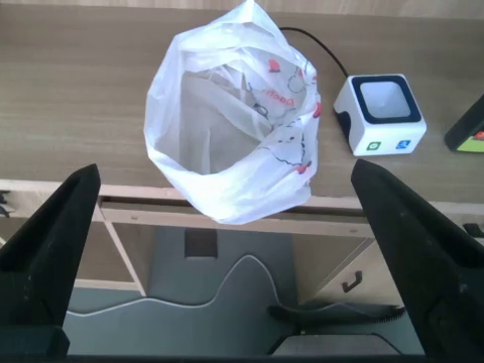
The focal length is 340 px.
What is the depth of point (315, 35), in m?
0.678
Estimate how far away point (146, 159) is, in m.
0.498
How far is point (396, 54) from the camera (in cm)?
64.9
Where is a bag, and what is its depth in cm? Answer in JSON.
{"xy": [235, 104], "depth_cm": 54.4}
